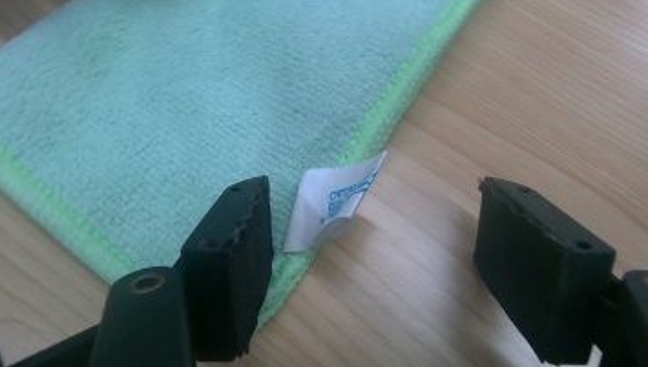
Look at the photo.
Q1. Which is the far one, the point at 501,152 or the point at 265,278?
[A] the point at 265,278 [B] the point at 501,152
A1. [B] the point at 501,152

Q2. Estimate the true distance between the point at 274,199 and the point at 72,90.
[A] 7.3 cm [B] 12.3 cm
A2. [A] 7.3 cm

Q3. Estimate how far from the lens the point at 72,90 is.
[A] 6.0 cm [B] 11.9 cm
A3. [B] 11.9 cm

Q4. the depth at the point at 274,199?
[A] 6.2 cm [B] 15.9 cm [C] 25.5 cm [D] 9.9 cm
A4. [D] 9.9 cm

